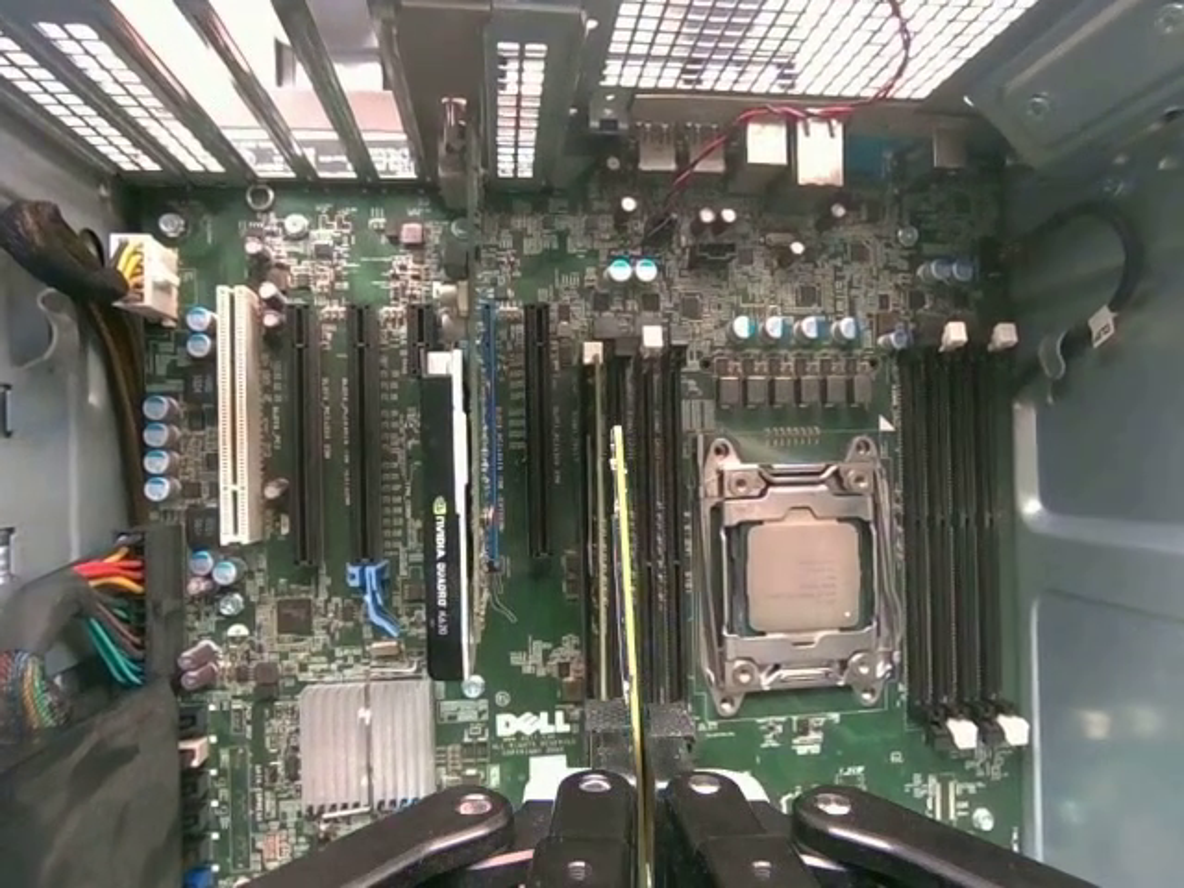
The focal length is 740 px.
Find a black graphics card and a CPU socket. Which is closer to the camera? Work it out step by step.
Black graphics card: pixel (443, 537), depth ≈ 19.4 cm
CPU socket: pixel (803, 565), depth ≈ 27.0 cm
Comparison: 19.4 < 27.0
Answer: black graphics card
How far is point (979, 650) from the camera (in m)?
0.284
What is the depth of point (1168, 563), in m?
0.224
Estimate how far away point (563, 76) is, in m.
0.188
